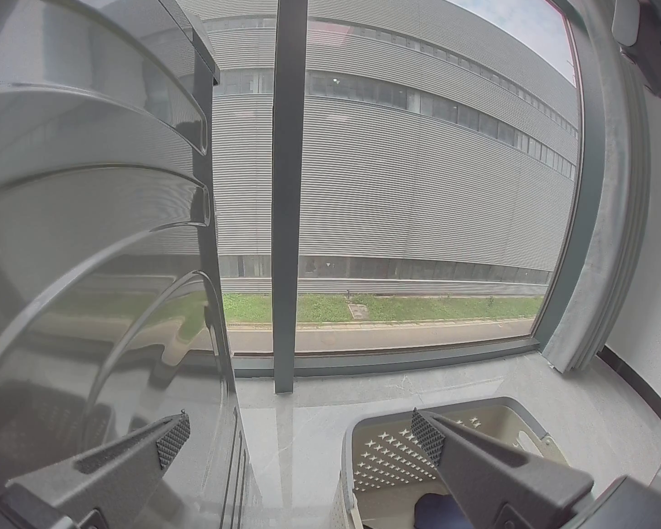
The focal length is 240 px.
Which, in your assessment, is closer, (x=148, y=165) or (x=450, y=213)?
(x=148, y=165)

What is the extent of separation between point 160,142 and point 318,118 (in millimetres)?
614

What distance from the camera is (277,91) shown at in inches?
18.50

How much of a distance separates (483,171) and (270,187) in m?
0.769

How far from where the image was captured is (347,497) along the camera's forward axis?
0.663 feet

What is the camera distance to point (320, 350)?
907mm

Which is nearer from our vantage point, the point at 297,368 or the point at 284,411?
the point at 284,411

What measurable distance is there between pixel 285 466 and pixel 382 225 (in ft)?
2.551

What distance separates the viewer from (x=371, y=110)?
66.8 centimetres

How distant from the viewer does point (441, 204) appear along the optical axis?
31.96 inches

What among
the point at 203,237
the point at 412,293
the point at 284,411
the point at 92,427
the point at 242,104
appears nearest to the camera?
the point at 92,427

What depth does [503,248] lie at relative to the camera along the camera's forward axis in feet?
3.069

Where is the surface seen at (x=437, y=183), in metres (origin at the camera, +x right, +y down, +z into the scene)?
(0.368, -0.279, 0.785)

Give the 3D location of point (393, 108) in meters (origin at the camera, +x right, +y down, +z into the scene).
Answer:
(0.206, -0.486, 0.679)

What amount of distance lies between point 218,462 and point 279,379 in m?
0.491

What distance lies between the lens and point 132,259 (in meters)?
0.114

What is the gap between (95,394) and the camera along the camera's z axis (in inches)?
2.66

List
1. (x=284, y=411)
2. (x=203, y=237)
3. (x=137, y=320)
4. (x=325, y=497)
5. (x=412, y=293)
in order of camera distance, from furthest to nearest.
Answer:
(x=412, y=293), (x=284, y=411), (x=325, y=497), (x=203, y=237), (x=137, y=320)

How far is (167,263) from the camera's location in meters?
0.160

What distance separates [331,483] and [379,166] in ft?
2.980

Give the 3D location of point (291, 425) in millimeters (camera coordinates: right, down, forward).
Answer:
(-108, 488, 617)

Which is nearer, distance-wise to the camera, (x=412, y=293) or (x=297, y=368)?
(x=297, y=368)

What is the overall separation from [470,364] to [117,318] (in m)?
1.257
